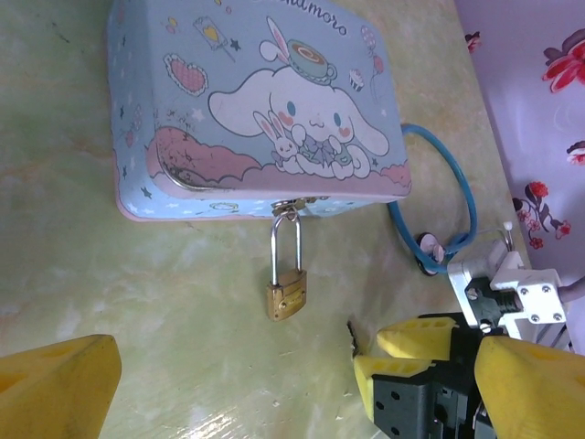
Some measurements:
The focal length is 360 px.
- If I'm looking through this camera, how far away is the cartoon tin at (256, 101)? Report lengths in millimeters. A rough figure will do.
- 172 mm.
- need distance the point at (172, 414) to the cartoon tin at (256, 101)
Report lengths in millimeters. A rough figure will do.
- 167 mm.
- Guess how far the point at (352, 313) is from the lens. Report lengths in millimeters. A rough figure will do.
- 289 mm.
- How far into the scene is the point at (172, 414), counting from the camera? Report lengths in millimeters. A rough figure will do.
- 188 mm.
- Judging from the image, how far is the point at (507, 175) from the point at (324, 257)? Report lengths in millimeters. A rough figure will do.
- 528 mm.
- Tell me how far into the scene the point at (283, 99) sits, measured from the camera. Report lengths in millimeters. A rough figure will do.
- 184 mm.
- I want to know how far the point at (507, 175) is from the camera. Report lengths in millimeters. A rough figure will do.
- 647 mm.
- Less than 500 mm from the camera: is that where the point at (324, 257) is? Yes or no?
- Yes.
